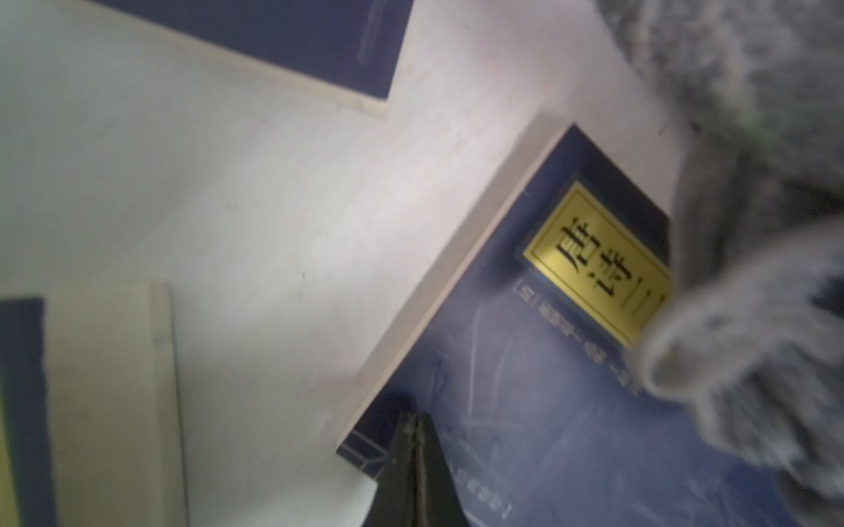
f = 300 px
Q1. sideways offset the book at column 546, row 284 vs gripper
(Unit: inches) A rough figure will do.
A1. That's 2 inches to the right.

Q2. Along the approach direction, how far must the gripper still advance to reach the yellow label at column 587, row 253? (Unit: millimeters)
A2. 36 millimeters forward.

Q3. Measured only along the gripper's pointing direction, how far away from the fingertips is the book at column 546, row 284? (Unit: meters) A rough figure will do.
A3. It's 0.03 meters.

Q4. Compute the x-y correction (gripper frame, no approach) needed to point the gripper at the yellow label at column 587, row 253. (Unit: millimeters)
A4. Go 62 millimeters to the right and 41 millimeters up.

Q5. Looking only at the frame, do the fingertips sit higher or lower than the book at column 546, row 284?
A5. In the frame, the fingertips appear lower than the book at column 546, row 284.

